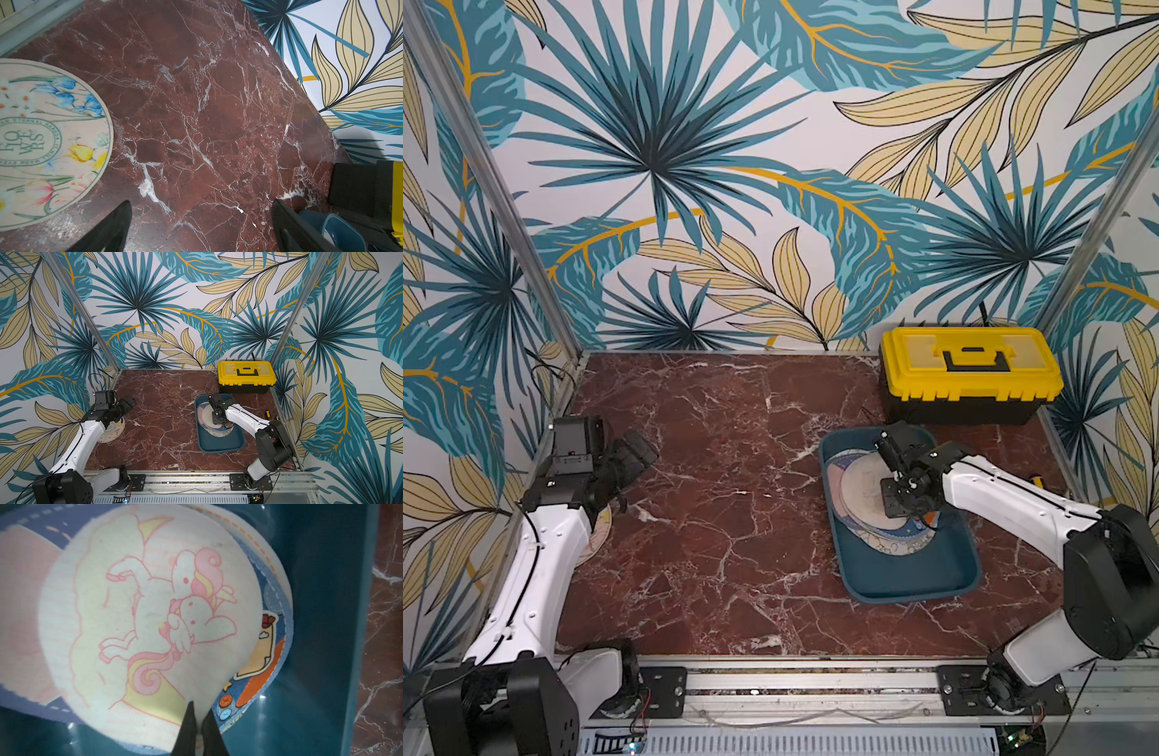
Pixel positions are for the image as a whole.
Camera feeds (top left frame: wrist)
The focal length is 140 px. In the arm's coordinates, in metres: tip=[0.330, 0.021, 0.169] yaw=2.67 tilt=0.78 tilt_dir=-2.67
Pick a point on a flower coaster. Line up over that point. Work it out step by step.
Flower coaster: pixel (43, 135)
Spot straight below the gripper: (153, 171)
Offset right in the image ~ -0.130 m
Offset up in the image ~ 0.050 m
Image right, in the arm's axes = (cos(yaw), sin(yaw)) = (cos(2.67), sin(2.67)) = (-0.891, 0.454)
Image up, in the arm's axes = (-sin(yaw), cos(yaw)) = (-0.454, -0.891)
Move = offset right * image right + offset up * image up = -0.130 * (-0.891, 0.454) + 0.050 * (-0.454, -0.891) = (0.093, -0.104) m
New position = tip + move = (0.330, 0.021) + (0.093, -0.104) = (0.423, -0.083) m
Length of the move = sqrt(0.093**2 + (-0.104)**2) = 0.140 m
Lined up to begin with (within 0.02 m)? 0.140 >= 0.02, so no
